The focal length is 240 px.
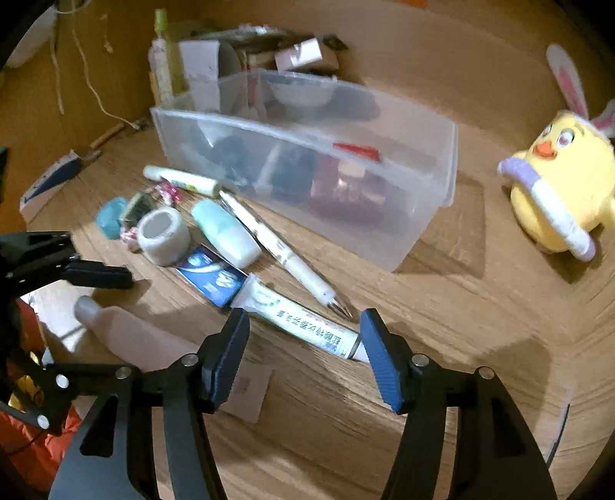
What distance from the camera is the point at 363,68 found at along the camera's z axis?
0.900 feet

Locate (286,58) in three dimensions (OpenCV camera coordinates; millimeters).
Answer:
(-24, -283, 254)

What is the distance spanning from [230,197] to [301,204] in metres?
0.067

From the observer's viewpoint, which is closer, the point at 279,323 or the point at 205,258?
the point at 279,323

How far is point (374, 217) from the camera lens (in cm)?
13.3

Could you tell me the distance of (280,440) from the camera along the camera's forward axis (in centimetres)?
9.6

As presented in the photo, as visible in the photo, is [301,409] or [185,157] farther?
[185,157]

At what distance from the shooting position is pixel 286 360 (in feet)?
0.404

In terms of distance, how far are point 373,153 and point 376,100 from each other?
62mm

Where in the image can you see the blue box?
(211, 278)

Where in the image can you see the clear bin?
[434, 153]

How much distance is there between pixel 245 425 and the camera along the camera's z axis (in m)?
0.100

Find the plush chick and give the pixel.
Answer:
[565,192]

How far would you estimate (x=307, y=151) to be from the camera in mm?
122

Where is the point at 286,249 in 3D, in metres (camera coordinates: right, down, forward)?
(-0.011, -0.004, 0.155)

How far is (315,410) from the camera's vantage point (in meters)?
0.107

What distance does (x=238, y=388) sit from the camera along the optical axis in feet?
0.368

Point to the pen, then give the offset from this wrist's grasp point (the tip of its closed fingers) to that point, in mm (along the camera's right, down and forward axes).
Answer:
(281, 253), offset (-15, -37, 24)

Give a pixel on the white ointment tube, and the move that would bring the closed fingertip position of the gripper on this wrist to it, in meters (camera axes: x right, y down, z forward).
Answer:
(300, 319), offset (-0.003, -0.002, -0.004)

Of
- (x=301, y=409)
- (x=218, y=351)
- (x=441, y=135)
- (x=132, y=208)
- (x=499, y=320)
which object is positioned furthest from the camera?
(x=441, y=135)

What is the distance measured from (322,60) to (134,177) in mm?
290

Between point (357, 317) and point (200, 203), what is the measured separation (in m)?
0.147
